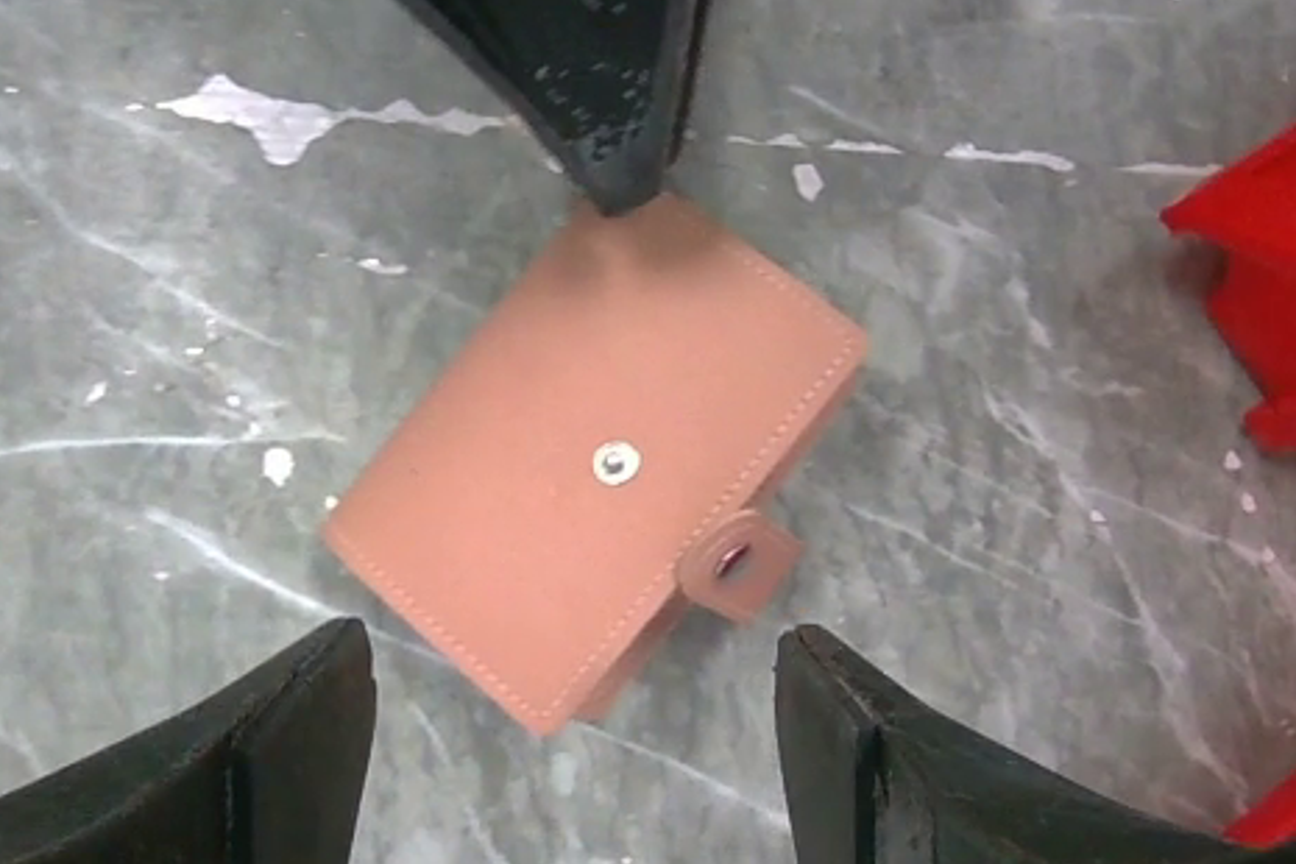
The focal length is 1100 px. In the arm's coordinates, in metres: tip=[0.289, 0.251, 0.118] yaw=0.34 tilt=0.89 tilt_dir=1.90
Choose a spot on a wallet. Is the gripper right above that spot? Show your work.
Wallet: pixel (572, 489)
Going straight down, the gripper lands at: (596, 598)
Offset right in the image ≈ -0.005 m
Offset up in the image ≈ 0.022 m
Image right, in the arm's axes = (cos(yaw), sin(yaw)) = (cos(0.34), sin(0.34)) = (0.943, 0.333)
Image up, in the arm's axes = (-sin(yaw), cos(yaw)) = (-0.333, 0.943)
Move = offset right × image right + offset up × image up = -0.005 × (0.943, 0.333) + 0.022 × (-0.333, 0.943) = (-0.012, 0.019) m
New position = tip + move = (0.289, 0.251) + (-0.012, 0.019) = (0.277, 0.270) m
Length of the move = √((-0.012)² + 0.019²) = 0.022 m
Lined up (within 0.02 m)? 0.022 ≥ 0.02, so no
